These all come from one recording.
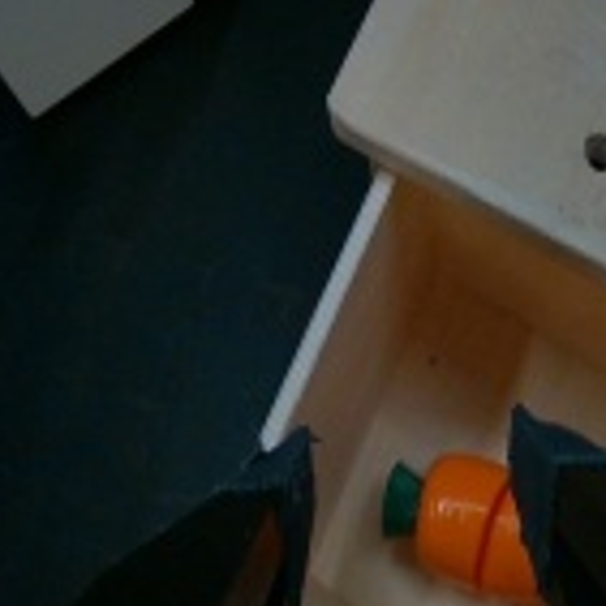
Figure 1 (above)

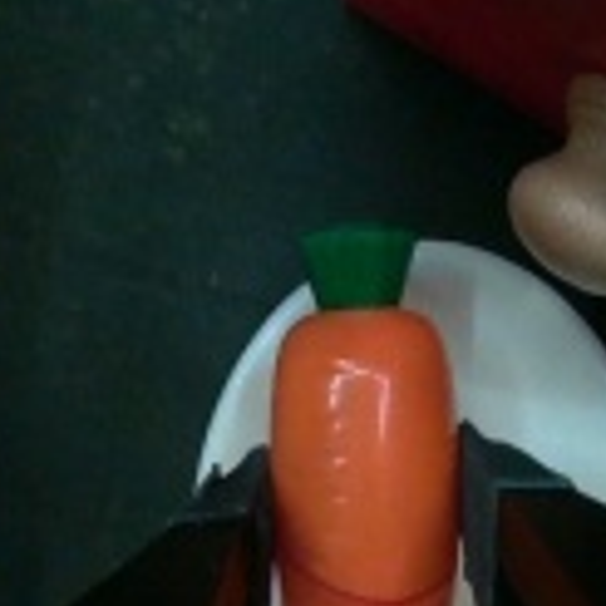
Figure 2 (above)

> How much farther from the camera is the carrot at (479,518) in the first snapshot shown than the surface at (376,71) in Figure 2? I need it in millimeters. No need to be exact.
32
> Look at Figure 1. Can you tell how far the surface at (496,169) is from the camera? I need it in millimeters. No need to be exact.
183
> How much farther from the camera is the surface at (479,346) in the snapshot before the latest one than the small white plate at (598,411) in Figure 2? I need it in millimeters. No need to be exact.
115
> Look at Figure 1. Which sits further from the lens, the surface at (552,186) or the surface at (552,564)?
surface at (552,186)
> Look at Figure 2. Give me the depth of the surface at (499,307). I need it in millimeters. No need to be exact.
168
